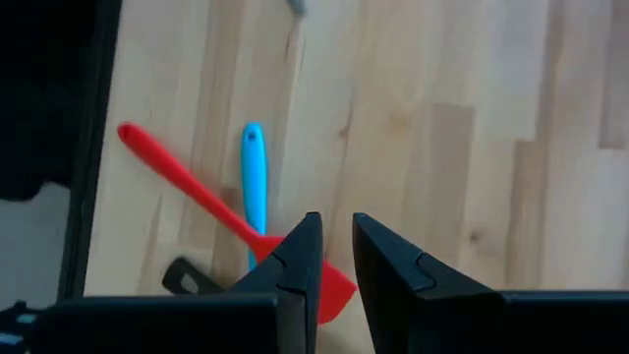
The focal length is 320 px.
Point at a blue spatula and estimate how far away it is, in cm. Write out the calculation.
Position in the image: (253, 181)
Edge pixels: (254, 123), (254, 227)
Size in pixels = 227 − 123 = 104 px
Actual size ≈ 7.4 cm
Distance = focal length × actual size ÷ size in pixels = 320 × 7.4 ÷ 104 = 22.8 cm
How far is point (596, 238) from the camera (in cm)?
22.0
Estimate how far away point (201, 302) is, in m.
0.035
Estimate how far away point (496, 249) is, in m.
0.224
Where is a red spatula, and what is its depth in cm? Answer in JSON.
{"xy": [197, 198], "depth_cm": 22.8}
